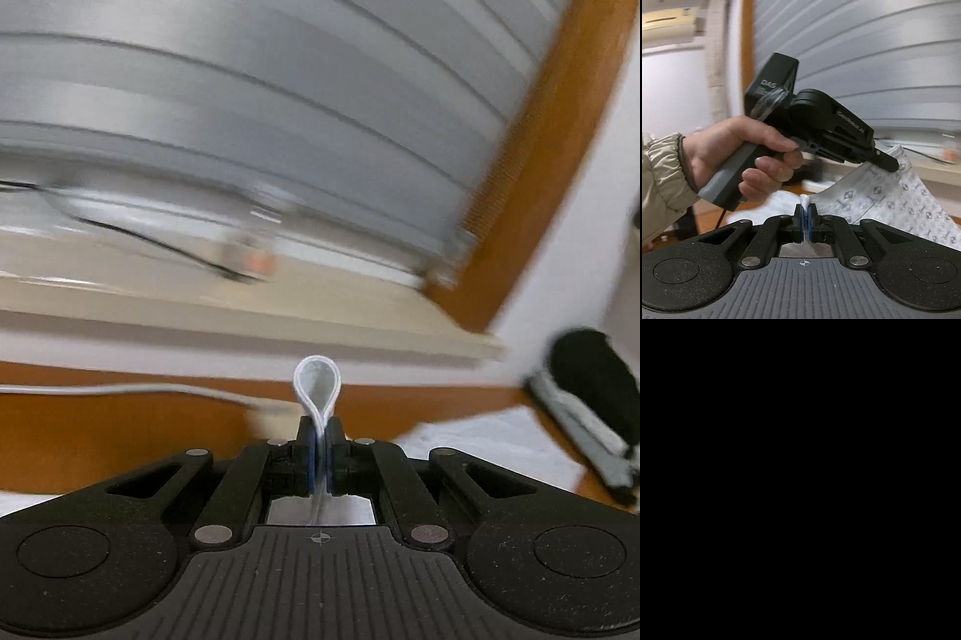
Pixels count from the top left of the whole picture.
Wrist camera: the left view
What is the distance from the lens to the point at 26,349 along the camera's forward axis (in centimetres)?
25.3

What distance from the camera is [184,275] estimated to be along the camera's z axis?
11.20 inches

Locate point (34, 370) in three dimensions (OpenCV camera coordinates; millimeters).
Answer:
(-257, 41, 257)

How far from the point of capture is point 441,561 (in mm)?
52

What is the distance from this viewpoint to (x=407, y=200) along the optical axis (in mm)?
421

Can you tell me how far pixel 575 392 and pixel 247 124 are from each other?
29.90 inches

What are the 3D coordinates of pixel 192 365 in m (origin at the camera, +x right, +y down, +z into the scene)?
(-0.124, 0.044, 0.346)

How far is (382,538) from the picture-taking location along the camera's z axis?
0.194 feet

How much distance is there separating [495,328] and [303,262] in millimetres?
318

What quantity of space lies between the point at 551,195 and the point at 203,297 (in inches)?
17.29

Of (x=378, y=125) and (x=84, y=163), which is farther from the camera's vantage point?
(x=378, y=125)

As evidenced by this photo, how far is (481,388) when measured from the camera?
0.624 metres

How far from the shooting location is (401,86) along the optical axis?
334 mm

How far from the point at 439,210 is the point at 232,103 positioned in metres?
0.288

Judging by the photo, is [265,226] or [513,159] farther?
[513,159]

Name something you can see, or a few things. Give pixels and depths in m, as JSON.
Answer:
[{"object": "counter", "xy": [81, 439], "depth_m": 0.233}]

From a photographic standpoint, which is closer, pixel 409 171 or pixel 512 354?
pixel 409 171

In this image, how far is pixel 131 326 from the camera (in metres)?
0.296
